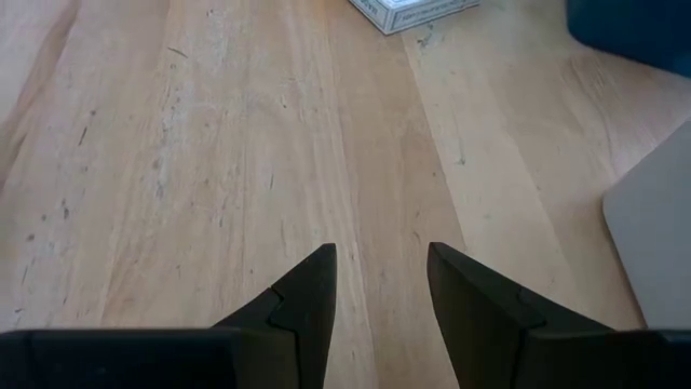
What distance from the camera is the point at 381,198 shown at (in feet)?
0.522

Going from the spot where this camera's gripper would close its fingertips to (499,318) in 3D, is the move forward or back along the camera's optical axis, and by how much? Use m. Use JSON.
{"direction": "back", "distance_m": 0.045}

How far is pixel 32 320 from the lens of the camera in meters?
0.116

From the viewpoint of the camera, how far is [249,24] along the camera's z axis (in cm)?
20.9

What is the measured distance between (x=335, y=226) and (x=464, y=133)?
91 mm

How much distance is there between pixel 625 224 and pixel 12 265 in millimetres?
245

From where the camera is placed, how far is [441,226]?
156 mm

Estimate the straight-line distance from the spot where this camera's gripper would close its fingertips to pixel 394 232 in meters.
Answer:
0.043

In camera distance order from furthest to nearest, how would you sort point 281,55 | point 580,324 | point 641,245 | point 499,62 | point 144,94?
point 499,62 → point 281,55 → point 144,94 → point 641,245 → point 580,324

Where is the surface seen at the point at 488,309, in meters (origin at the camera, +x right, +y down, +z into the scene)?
(0.028, 0.022, 0.068)

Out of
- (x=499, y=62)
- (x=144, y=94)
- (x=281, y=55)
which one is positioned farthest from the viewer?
(x=499, y=62)

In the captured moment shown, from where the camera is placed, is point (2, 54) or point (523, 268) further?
point (2, 54)

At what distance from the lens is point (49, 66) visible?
17.2 cm

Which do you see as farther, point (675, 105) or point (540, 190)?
point (675, 105)

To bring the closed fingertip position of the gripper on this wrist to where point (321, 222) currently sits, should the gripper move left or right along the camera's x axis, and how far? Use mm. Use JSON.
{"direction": "left", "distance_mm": 22}

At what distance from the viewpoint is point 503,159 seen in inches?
7.13

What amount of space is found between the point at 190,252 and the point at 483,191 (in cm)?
13.3

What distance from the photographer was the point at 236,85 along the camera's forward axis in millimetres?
182

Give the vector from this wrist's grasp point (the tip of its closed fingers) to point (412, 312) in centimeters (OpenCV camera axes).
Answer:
(1.5, 2.6, 2.6)

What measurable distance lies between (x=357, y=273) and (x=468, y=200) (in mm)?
65

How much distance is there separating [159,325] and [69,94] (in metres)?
0.123

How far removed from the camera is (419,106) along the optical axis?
0.633ft

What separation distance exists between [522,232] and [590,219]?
39mm

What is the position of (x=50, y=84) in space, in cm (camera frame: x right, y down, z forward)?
(-14.3, -5.4, 16.7)

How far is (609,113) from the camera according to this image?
211mm

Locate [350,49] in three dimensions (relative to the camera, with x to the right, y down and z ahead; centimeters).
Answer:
(0.2, -8.8, 21.0)

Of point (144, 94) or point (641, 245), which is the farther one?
point (144, 94)
